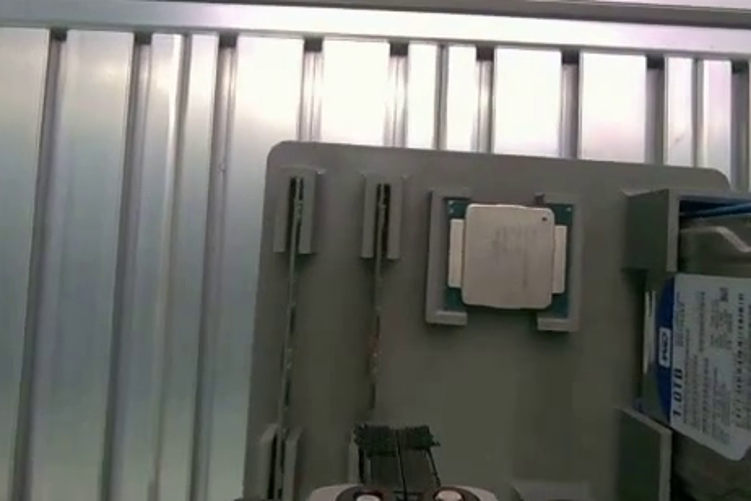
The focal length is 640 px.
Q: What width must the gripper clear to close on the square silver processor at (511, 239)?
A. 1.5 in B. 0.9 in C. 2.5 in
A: A. 1.5 in
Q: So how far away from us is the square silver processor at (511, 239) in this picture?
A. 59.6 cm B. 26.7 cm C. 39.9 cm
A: B. 26.7 cm
